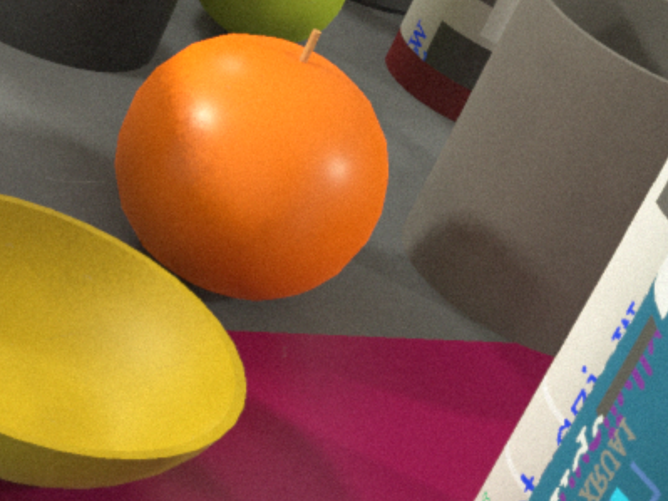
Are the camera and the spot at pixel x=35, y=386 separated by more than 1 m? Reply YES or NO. NO
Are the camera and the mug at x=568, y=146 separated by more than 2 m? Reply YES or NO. NO
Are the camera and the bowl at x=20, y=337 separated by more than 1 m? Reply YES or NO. NO
